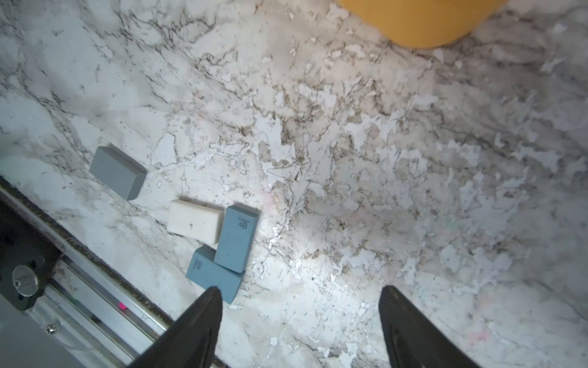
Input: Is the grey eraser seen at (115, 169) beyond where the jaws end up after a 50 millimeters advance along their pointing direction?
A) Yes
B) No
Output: A) Yes
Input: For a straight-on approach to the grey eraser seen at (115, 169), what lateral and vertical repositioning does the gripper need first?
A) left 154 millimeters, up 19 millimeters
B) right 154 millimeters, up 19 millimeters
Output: A) left 154 millimeters, up 19 millimeters
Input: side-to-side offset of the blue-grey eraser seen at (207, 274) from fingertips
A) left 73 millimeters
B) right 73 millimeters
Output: A) left 73 millimeters
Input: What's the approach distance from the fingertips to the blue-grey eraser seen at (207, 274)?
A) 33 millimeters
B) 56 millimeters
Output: B) 56 millimeters
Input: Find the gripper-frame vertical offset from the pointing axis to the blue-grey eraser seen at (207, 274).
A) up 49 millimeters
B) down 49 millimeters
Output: B) down 49 millimeters
